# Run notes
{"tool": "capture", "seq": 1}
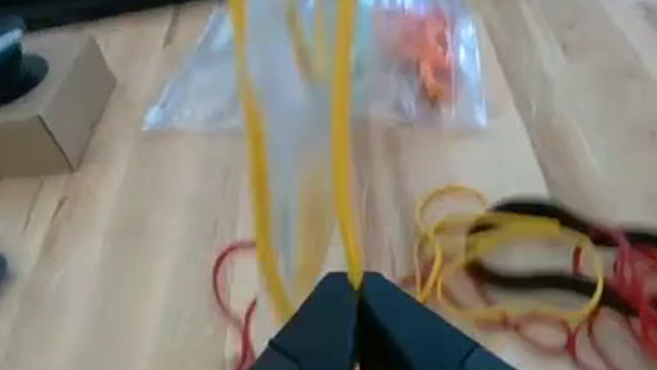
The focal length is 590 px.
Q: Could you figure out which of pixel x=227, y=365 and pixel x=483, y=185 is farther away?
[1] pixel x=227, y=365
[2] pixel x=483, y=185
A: [2]
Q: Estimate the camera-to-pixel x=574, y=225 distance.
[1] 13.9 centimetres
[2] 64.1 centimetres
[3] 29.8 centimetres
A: [3]
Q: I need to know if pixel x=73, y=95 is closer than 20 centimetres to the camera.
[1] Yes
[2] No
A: [2]
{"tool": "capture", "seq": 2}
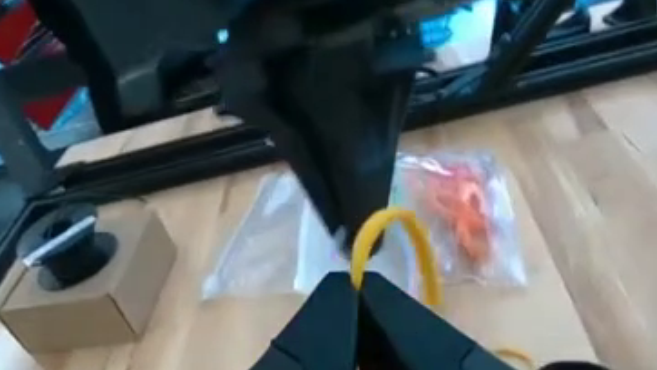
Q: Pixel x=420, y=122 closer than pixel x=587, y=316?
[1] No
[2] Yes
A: [1]
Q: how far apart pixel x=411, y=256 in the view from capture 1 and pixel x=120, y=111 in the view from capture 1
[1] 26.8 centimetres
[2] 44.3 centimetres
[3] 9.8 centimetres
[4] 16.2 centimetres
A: [1]
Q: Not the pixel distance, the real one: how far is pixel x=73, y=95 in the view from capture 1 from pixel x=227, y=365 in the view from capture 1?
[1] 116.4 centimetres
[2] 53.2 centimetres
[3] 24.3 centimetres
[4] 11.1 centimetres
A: [3]
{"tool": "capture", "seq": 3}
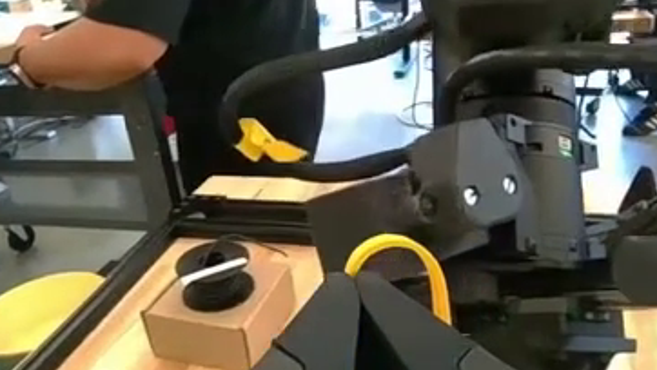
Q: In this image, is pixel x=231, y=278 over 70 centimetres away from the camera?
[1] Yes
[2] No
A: [2]
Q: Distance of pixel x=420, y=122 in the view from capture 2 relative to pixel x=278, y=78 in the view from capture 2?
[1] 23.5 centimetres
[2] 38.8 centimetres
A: [2]
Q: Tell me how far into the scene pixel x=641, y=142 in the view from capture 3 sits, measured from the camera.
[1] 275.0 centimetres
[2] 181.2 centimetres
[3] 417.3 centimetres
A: [1]
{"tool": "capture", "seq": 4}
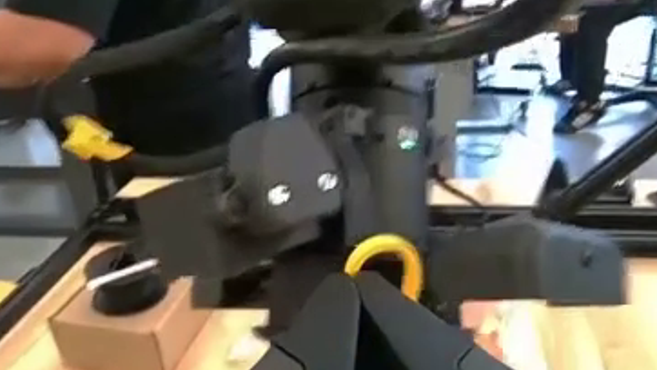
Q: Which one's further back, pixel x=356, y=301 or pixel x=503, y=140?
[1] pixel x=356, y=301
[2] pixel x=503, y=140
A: [2]
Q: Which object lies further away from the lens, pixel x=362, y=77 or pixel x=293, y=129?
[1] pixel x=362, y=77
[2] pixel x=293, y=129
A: [1]
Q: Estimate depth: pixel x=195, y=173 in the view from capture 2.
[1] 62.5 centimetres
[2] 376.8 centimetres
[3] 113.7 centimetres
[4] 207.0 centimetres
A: [1]
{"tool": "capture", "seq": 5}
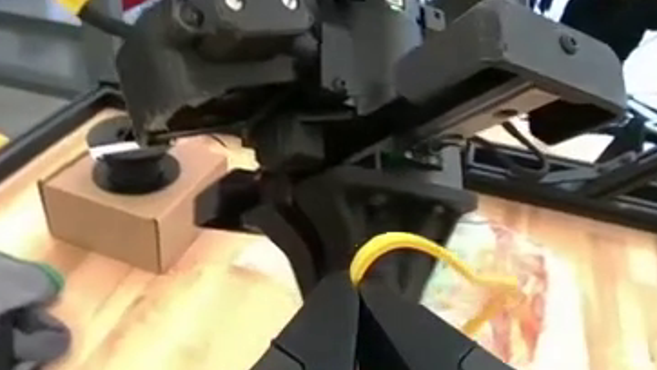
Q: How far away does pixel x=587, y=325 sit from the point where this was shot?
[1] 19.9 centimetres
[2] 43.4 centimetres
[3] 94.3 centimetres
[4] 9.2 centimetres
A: [2]
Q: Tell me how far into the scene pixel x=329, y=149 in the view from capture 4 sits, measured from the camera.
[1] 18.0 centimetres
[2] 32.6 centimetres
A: [1]
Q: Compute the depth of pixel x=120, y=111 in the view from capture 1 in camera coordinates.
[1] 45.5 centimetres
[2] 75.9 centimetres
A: [1]
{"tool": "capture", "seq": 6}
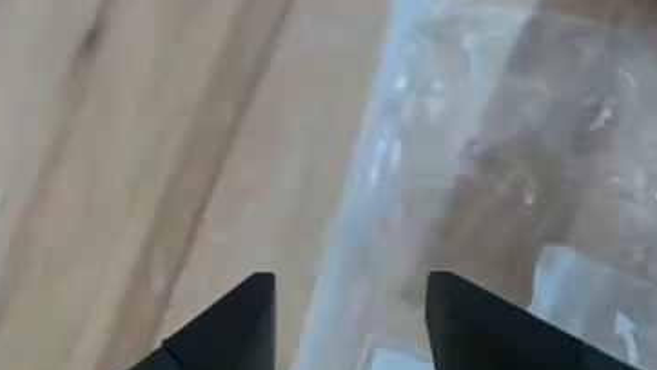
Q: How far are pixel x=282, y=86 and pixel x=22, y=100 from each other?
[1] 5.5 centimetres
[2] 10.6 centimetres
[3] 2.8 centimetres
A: [2]
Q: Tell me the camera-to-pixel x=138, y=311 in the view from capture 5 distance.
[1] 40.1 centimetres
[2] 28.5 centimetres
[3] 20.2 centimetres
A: [1]
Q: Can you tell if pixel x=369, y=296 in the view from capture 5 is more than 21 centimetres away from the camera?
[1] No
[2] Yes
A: [1]
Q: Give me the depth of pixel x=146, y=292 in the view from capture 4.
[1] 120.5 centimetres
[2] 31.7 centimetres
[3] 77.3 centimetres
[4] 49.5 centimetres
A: [4]
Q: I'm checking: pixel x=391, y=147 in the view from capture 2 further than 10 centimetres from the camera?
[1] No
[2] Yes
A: [2]
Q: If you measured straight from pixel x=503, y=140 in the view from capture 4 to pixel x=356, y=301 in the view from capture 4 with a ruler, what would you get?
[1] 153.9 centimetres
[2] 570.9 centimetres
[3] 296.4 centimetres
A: [3]
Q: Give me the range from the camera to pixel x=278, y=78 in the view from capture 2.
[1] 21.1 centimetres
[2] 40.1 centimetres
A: [1]
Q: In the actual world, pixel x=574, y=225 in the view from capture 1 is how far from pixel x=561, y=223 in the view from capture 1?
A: 0.6 centimetres
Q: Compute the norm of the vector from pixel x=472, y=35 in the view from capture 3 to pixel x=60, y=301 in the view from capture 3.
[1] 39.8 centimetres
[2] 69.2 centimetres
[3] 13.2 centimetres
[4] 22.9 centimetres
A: [2]
